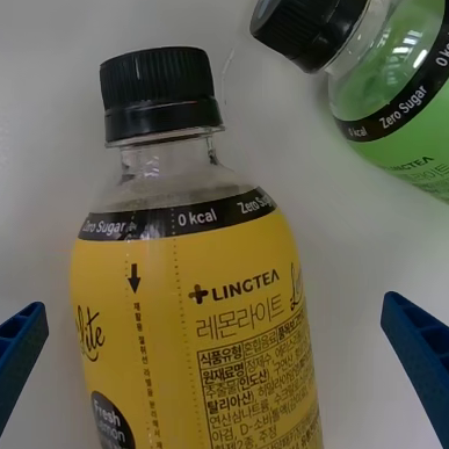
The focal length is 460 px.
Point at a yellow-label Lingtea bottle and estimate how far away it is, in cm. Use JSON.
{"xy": [201, 363], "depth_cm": 9.9}
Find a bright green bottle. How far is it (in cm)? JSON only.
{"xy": [425, 108], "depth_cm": 12.4}
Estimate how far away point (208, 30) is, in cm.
16.0
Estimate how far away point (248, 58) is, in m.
0.165
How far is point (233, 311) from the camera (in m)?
0.100
